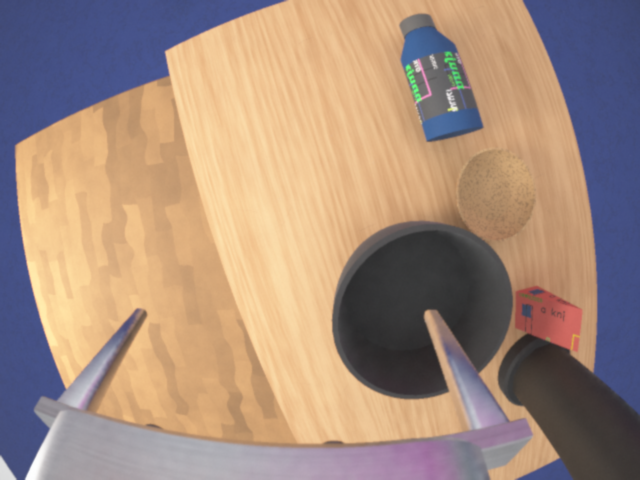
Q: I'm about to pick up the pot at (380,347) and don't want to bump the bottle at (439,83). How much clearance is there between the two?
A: about 6.4cm
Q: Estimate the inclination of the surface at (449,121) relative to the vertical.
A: about 64 degrees
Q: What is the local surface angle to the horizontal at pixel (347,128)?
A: about 0 degrees
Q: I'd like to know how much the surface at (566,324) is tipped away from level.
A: about 70 degrees
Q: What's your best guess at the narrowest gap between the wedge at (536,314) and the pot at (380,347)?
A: about 5.2cm
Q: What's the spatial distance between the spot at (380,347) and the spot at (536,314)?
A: about 15.4cm
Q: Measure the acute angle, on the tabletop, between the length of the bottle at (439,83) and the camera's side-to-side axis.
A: about 75 degrees
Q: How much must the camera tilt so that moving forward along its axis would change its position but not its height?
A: about 81 degrees
